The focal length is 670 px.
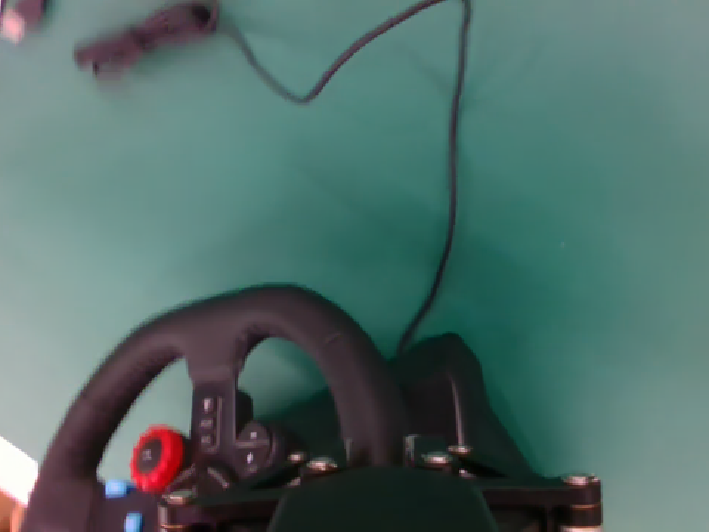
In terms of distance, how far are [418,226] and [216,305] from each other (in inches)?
5.78

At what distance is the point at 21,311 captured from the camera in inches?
22.41

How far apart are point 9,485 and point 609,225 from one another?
1.941 ft

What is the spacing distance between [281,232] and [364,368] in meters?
0.201

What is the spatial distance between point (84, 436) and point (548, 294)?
294 millimetres

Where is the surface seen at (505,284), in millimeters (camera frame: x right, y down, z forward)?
(98, 12, 426)

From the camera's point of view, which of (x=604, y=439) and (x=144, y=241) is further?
(x=144, y=241)

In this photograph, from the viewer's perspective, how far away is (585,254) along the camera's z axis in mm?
404

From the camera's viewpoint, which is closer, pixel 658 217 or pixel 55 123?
pixel 658 217

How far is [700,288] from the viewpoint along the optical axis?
0.387 meters

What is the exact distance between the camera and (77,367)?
0.570m

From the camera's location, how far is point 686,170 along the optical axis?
0.371 m

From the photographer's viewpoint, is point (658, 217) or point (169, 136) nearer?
point (658, 217)

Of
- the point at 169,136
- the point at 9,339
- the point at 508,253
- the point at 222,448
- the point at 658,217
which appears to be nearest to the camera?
the point at 222,448

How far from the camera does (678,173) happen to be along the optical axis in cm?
37.3

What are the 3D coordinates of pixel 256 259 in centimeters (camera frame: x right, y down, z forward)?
(-7.0, -0.5, 48.0)

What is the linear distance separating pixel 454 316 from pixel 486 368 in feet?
0.139

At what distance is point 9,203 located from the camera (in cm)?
53.7

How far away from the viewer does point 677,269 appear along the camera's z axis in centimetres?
38.9

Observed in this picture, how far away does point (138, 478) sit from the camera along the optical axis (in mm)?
363

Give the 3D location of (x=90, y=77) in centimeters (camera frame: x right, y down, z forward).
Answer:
(-18.3, -13.1, 47.8)

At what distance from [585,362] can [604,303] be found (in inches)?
1.67

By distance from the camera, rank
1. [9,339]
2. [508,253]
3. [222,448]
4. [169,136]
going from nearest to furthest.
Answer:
[222,448], [508,253], [169,136], [9,339]
